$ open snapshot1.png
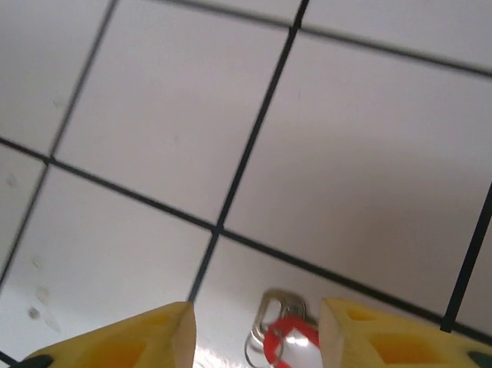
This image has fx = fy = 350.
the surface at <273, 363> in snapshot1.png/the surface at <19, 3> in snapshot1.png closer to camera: the surface at <273, 363> in snapshot1.png
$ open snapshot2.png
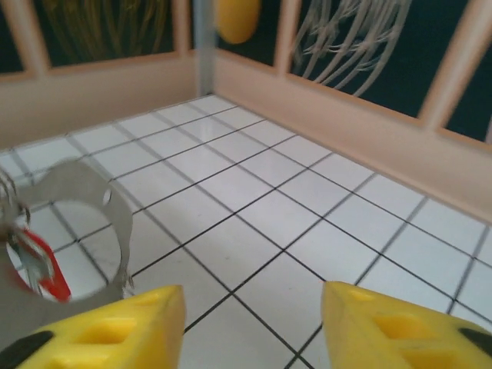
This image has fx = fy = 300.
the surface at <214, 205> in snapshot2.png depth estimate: 490 mm
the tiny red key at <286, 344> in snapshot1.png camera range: 144 mm
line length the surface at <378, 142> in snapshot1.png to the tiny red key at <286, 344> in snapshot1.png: 93 mm
